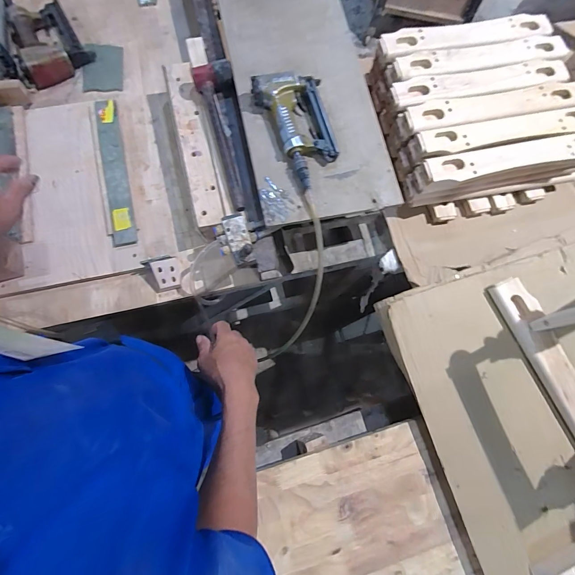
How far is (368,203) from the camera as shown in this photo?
0.642 m

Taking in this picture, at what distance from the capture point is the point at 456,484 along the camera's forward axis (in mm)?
643

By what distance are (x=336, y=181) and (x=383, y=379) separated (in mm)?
1024

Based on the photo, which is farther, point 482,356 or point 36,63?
point 36,63

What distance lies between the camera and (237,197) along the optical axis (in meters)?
0.658

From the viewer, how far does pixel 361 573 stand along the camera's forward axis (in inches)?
24.75

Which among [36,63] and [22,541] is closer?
[22,541]

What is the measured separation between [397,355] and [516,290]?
30.6 centimetres

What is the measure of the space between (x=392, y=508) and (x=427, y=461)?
11.7 centimetres

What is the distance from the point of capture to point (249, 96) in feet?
2.232

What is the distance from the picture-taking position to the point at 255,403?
1.546 ft

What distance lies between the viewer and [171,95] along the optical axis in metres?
0.755

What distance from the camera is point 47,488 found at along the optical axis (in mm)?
203

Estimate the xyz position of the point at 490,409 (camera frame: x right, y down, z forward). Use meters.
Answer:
(0.432, 0.260, 0.693)

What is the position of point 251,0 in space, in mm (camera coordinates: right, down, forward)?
(-81, -643, 731)

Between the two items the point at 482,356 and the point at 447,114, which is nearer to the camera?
the point at 482,356

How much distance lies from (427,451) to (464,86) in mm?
873

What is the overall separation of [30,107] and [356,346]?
1401 millimetres

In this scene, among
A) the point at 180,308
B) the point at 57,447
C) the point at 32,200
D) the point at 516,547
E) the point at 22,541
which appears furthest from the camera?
the point at 180,308

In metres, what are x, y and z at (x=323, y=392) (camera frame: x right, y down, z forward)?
(0.150, 0.432, 1.344)

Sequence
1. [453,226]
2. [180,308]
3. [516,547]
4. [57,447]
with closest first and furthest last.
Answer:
[57,447] < [516,547] < [453,226] < [180,308]

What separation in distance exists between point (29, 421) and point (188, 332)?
1028mm

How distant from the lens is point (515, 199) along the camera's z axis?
3.035ft
